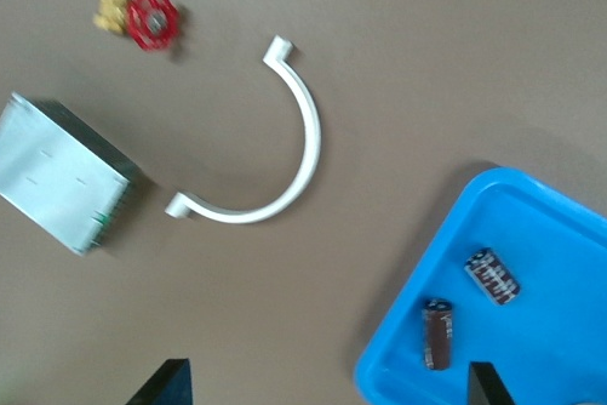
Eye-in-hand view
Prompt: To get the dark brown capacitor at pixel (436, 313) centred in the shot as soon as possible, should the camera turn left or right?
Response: Right

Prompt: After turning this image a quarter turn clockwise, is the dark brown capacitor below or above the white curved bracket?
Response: Below

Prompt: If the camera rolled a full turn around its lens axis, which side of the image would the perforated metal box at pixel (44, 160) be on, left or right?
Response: Left

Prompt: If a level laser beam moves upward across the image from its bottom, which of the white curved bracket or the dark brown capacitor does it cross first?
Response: The dark brown capacitor

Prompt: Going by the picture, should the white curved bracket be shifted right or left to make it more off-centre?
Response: Left

